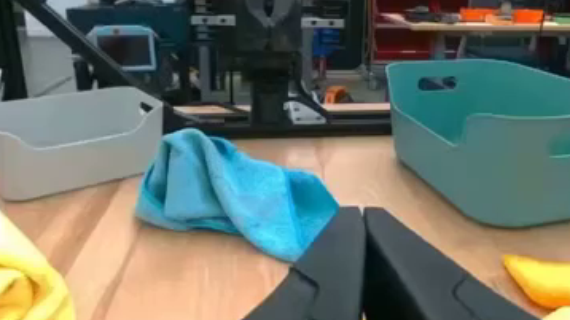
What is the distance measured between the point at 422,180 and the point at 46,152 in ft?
1.36

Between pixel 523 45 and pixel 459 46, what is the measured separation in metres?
0.56

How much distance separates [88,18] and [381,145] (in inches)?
85.37

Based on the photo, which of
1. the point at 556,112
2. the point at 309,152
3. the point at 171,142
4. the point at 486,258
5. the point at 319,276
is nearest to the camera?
the point at 319,276

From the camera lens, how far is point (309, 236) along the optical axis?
18.71 inches

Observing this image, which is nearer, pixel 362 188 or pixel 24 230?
pixel 24 230

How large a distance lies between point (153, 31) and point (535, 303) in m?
2.46

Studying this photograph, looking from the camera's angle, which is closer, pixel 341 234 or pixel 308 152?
pixel 341 234

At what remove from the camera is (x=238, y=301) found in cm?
39.6

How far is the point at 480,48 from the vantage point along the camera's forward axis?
3508mm

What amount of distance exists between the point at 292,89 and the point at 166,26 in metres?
1.96

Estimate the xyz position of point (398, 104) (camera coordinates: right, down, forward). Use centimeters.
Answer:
(14.8, -7.2, 65.5)

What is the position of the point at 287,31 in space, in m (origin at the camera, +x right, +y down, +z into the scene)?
(0.004, -0.142, 0.563)

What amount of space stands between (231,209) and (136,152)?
198 mm

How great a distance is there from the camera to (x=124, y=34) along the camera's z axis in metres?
2.48

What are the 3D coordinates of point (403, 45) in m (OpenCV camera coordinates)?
(0.889, -0.855, 3.767)

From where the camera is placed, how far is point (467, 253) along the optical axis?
45.0 centimetres

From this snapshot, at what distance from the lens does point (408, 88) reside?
661mm

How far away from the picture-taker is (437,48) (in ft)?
10.86

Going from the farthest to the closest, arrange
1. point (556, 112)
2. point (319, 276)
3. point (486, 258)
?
1. point (556, 112)
2. point (486, 258)
3. point (319, 276)

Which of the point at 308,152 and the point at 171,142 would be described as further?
the point at 308,152

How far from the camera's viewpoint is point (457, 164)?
1.618ft

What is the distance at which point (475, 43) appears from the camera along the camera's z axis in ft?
11.51
